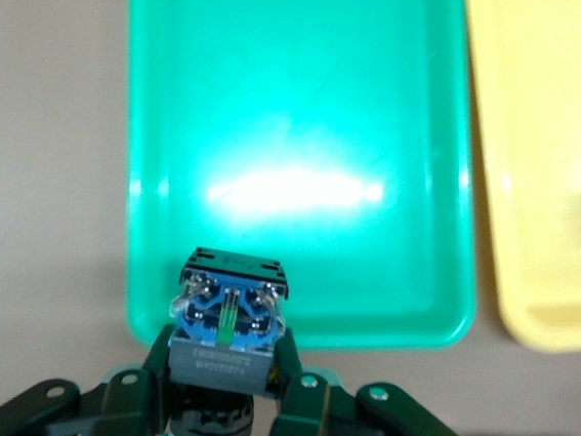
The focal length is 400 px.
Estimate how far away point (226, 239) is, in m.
0.311
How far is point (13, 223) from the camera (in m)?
0.313
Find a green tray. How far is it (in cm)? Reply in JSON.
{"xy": [298, 107], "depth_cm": 31.6}
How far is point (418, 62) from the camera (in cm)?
31.6
